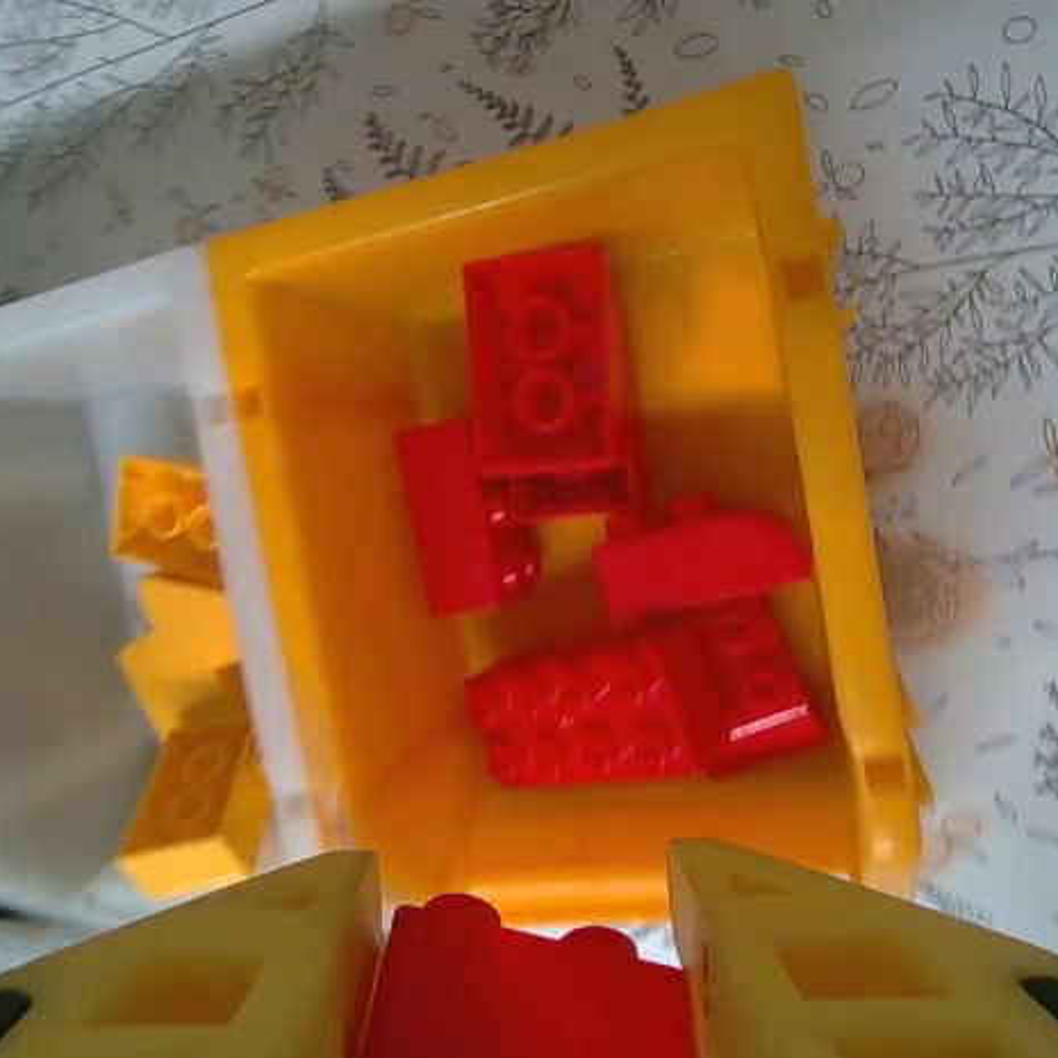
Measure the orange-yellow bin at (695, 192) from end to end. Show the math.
Real size: about 17.0 cm
Opposite edges: (503, 156), (651, 917)
Apparent size = sqrt((651 - 503)^2 + (917 - 156)^2) = 775 px
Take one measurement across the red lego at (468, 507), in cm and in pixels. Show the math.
Real size: about 4.7 cm
Opposite edges: (451, 422), (489, 607)
Apparent size = sqrt((489 - 451)^2 + (607 - 422)^2) = 189 px
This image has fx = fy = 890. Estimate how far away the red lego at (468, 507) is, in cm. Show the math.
Depth = focal length * real size / apparent size = 890 * 4.7 / 189 = 22.1 cm
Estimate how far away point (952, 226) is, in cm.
20.9
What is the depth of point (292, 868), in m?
0.084
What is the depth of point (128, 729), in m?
0.286
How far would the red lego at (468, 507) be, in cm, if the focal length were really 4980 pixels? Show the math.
Depth = focal length * real size / apparent size = 4980 * 4.7 / 189 = 123.8 cm
